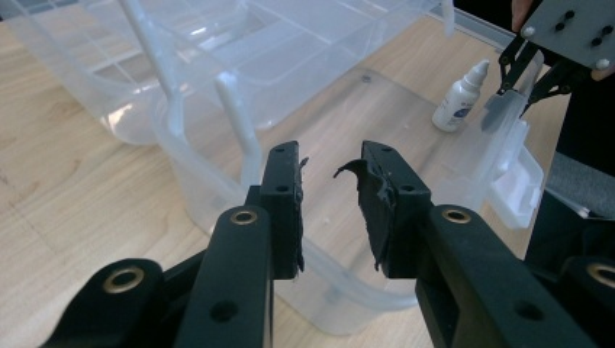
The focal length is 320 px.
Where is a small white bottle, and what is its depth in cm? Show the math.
Pixel: (453, 109)
Endpoints: (441, 128), (486, 60)
Span in the image = sqrt((486 - 441)^2 + (128 - 60)^2) = 82 px
Physical span: about 8.2 cm
Distance = focal length * physical span / span in the image = 320 * 8.2 / 82 = 32.0 cm
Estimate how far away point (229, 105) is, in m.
0.141
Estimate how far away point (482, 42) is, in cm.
52.6
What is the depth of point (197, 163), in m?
0.165
